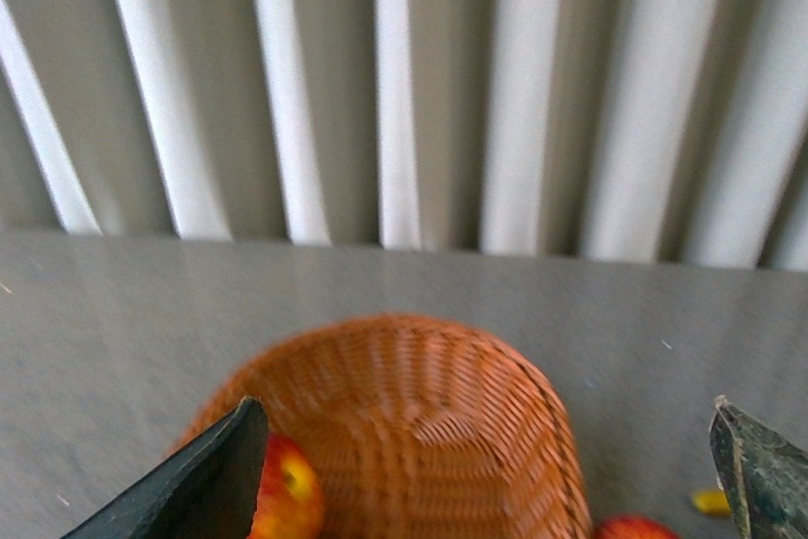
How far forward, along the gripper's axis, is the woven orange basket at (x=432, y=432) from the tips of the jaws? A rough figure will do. approximately 23 centimeters
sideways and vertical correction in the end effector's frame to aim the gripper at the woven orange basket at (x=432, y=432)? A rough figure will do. 1 centimeter left / 22 centimeters down
